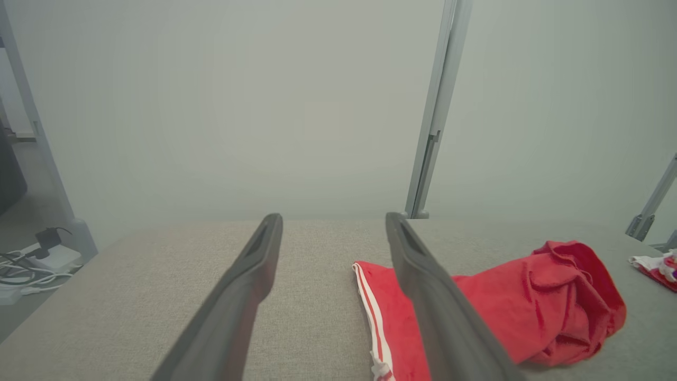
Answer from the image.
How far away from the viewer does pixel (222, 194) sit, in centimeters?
Looks like 73.4 centimeters.
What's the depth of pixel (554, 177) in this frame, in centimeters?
It's roughly 87.0 centimeters from the lens.
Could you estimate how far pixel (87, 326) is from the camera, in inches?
Its depth is about 10.6 inches.
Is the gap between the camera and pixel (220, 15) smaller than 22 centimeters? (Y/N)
N.
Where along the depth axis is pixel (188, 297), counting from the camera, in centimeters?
Close to 31.0 centimeters.
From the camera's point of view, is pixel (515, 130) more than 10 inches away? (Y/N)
Y.
